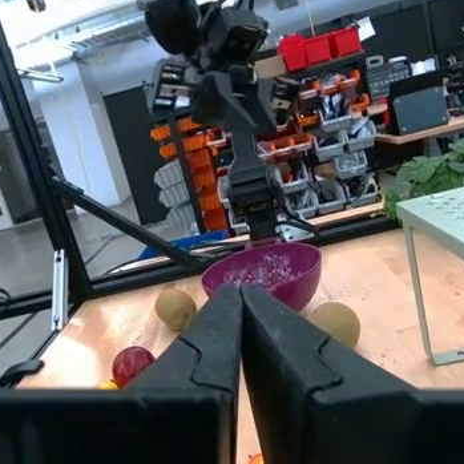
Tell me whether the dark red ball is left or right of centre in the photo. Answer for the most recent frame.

Left

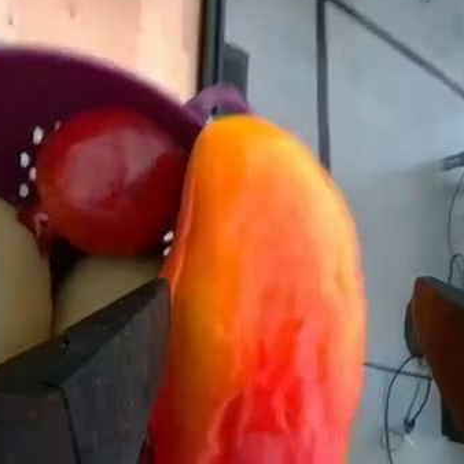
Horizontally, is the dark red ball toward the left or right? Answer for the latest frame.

Left

